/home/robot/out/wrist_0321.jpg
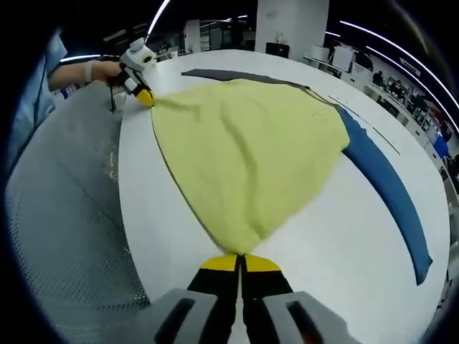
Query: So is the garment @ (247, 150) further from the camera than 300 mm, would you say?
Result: no
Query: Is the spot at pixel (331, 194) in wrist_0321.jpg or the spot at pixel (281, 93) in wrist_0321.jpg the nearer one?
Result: the spot at pixel (331, 194) in wrist_0321.jpg
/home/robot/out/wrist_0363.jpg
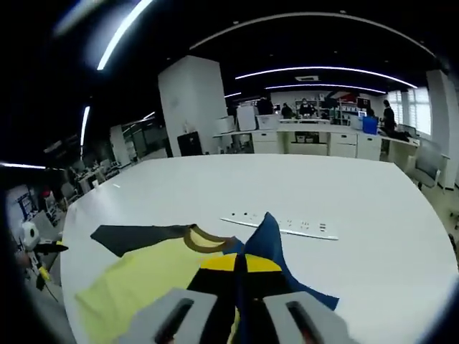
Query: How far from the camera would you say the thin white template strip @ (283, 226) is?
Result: approximately 327 mm
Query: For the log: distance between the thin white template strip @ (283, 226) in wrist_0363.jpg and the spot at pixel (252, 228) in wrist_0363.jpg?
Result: approximately 72 mm
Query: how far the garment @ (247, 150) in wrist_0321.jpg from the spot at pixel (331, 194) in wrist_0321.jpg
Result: approximately 112 mm
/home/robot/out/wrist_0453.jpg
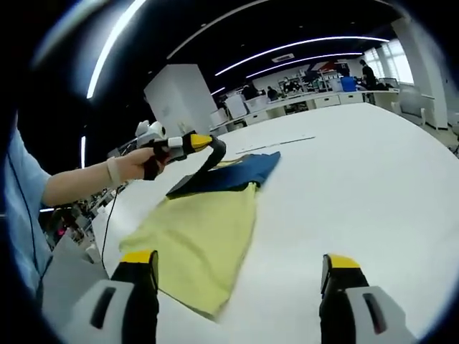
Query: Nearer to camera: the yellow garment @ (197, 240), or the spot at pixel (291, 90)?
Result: the yellow garment @ (197, 240)
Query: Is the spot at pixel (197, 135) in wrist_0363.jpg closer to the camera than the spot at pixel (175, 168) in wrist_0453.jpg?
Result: no
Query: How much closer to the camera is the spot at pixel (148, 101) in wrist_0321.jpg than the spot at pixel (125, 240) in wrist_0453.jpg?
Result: 45 mm
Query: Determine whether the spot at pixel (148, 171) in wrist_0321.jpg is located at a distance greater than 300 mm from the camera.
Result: no
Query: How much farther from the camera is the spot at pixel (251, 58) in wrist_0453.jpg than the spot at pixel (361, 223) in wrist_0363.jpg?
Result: 3250 mm
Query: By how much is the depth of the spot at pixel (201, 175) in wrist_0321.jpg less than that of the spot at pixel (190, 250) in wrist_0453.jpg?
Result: 51 mm
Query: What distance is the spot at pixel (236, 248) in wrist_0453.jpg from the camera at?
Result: approximately 182 mm
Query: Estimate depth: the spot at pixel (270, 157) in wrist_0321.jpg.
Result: approximately 175 mm
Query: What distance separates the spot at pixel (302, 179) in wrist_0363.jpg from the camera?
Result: approximately 525 mm
